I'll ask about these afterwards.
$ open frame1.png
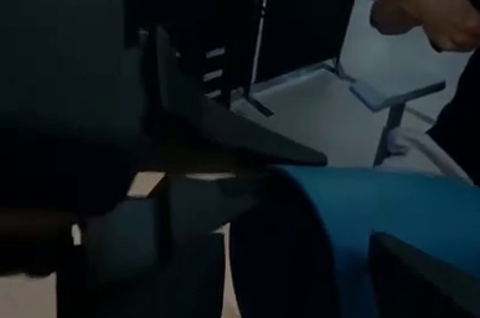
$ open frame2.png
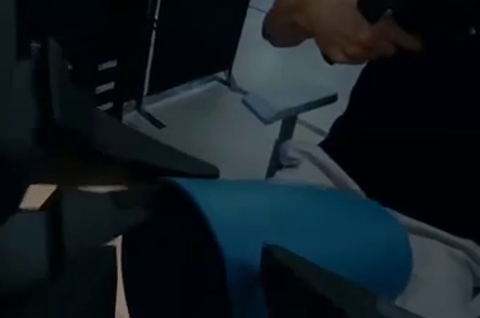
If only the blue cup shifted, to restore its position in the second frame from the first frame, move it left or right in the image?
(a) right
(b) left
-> b
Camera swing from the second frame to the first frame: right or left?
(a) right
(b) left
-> b
